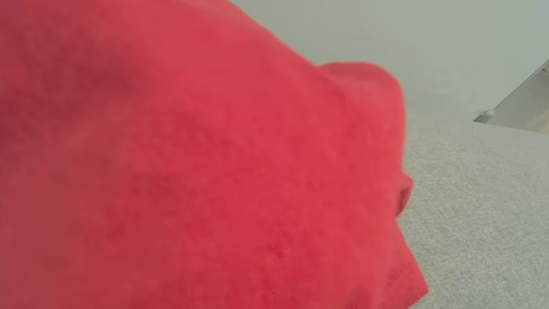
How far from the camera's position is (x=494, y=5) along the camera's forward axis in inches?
28.35

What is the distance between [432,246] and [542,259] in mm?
127

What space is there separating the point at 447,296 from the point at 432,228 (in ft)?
0.167

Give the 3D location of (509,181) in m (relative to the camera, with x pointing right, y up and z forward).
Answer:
(0.221, -0.025, 0.374)

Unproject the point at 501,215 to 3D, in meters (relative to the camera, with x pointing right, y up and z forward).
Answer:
(0.178, -0.048, 0.308)

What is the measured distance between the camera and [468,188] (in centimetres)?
31.5

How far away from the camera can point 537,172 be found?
43.6 centimetres

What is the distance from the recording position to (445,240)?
0.792 feet

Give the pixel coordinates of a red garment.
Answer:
[143,193]

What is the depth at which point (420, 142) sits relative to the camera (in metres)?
0.337

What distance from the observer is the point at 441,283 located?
0.208 metres

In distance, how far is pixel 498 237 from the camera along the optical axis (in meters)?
0.280

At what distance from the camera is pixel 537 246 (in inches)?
11.86
